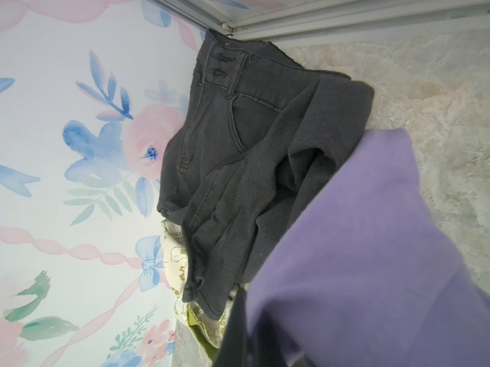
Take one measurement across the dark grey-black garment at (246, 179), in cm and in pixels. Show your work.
Actual size ≈ 31.4 cm
Opposite edges: (198, 303), (293, 61)
Size in the image = √((293 - 198)² + (303 - 61)²) = 260 px
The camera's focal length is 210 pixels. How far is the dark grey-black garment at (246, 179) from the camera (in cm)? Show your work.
Depth = focal length · actual size / size in the image = 210 · 31.4 / 260 = 25.4 cm
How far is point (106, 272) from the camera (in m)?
0.432
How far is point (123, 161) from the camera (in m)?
0.393
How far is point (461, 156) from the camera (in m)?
0.176
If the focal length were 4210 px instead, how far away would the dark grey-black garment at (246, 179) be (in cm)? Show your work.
Depth = focal length · actual size / size in the image = 4210 · 31.4 / 260 = 508.4 cm
